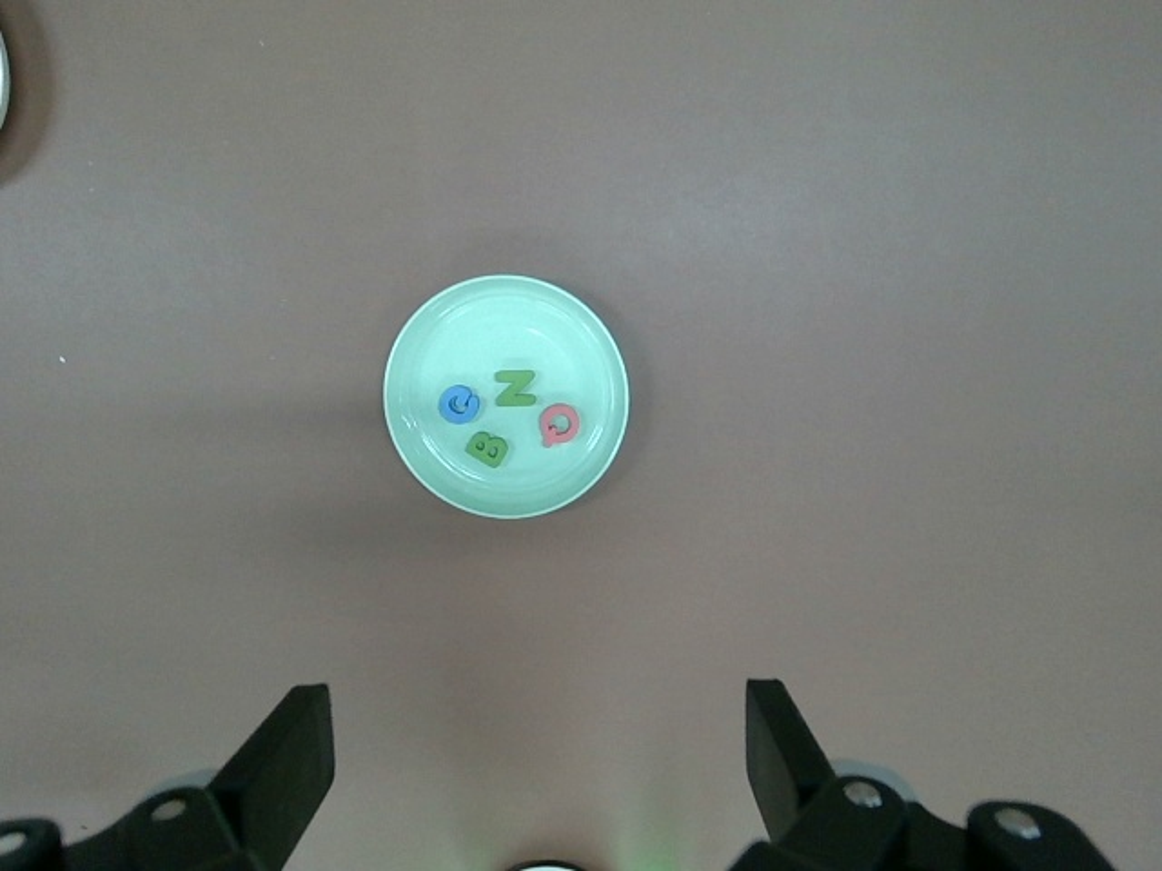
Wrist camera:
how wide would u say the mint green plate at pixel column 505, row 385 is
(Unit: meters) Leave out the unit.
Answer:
0.198
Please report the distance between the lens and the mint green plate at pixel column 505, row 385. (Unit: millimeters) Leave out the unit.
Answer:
586
